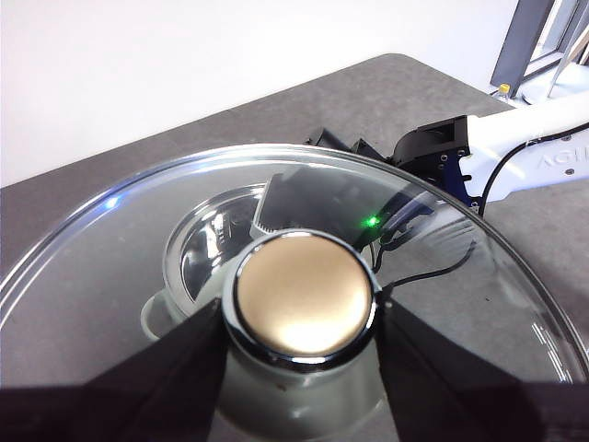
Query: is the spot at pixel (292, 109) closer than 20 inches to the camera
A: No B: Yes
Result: A
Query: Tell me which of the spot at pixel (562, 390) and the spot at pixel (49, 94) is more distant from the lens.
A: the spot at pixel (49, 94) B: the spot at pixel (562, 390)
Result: A
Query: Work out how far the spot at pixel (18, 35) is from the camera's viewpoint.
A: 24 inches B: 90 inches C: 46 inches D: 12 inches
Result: A
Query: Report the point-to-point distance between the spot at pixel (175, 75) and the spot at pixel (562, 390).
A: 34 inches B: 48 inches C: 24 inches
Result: A
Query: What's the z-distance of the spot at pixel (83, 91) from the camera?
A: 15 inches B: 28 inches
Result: B
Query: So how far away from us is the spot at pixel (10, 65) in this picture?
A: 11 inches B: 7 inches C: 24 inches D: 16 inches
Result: C
